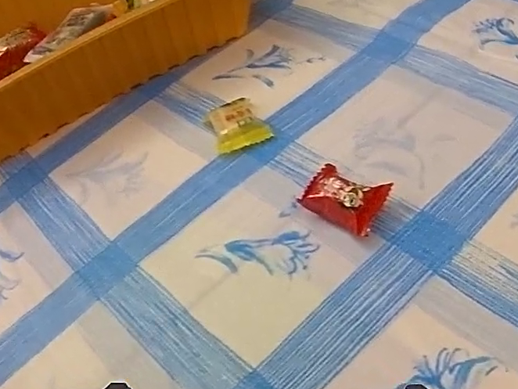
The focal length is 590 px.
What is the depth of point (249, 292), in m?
0.268
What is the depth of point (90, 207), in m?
0.330
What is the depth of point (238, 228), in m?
0.293
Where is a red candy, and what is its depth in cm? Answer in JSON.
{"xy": [343, 199], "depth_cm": 26.7}
